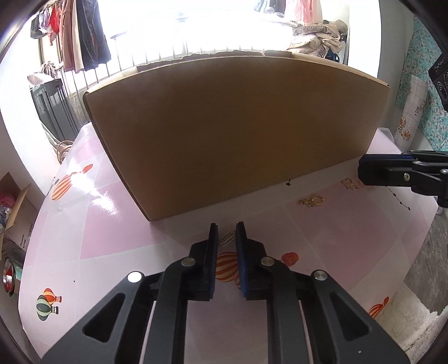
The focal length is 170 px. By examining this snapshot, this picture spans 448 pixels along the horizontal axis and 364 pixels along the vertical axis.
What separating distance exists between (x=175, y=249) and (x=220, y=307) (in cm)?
5.3

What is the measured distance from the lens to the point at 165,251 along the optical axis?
116 millimetres

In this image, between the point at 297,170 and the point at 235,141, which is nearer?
the point at 235,141

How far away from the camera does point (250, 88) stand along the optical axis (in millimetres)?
82

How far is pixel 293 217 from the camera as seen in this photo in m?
0.130

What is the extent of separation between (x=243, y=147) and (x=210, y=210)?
5.9cm

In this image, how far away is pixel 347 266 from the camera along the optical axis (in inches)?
3.70

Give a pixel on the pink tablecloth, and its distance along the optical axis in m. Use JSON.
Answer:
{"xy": [118, 232], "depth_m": 0.129}

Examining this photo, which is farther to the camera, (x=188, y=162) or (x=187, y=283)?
(x=188, y=162)

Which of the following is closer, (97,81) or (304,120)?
(304,120)

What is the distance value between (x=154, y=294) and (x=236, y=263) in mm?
60

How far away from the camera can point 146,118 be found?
76mm

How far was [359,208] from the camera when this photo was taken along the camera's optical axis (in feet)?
0.418

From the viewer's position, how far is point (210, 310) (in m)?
0.086

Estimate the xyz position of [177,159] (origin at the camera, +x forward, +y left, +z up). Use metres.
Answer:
(0.101, 0.028, 0.018)

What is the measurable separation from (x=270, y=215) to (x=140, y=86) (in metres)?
0.124

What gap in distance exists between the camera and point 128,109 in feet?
0.227

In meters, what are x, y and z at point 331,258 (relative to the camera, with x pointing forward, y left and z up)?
(0.101, -0.079, -0.050)
